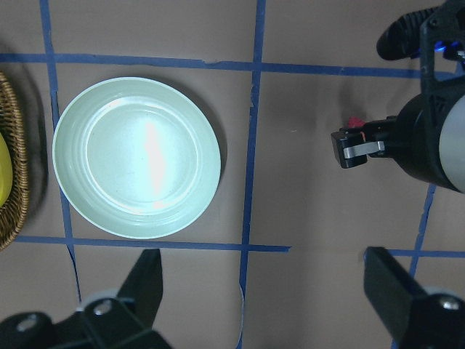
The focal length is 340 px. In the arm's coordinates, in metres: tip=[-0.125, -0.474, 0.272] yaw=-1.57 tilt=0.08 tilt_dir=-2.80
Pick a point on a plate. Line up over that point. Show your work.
Plate: at (136, 150)
Spot straight below the gripper: (246, 143)
Offset right in the image: about -0.136 m
Offset up in the image: about -0.006 m
Image right, in the arm's axes = (cos(yaw), sin(yaw)) = (cos(-1.57), sin(-1.57)) = (0.001, -1.000)
Image up, in the arm's axes = (-sin(yaw), cos(yaw)) = (1.000, 0.001)
Move = offset right * image right + offset up * image up = -0.136 * (0.001, -1.000) + (-0.006) * (1.000, 0.001) = (-0.006, 0.136) m
Goal = tip + move = (-0.125, -0.474) + (-0.006, 0.136) = (-0.131, -0.338) m
Length of the move = sqrt((-0.006)^2 + 0.136^2) = 0.136 m
Already lined up (within 0.02 m)? 0.136 >= 0.02, so no
